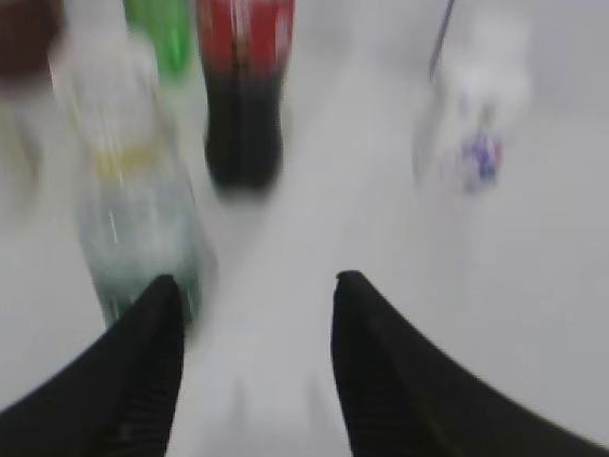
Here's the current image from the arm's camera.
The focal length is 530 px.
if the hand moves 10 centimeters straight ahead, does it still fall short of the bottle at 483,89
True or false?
true
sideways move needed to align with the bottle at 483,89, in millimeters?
right by 150 millimeters
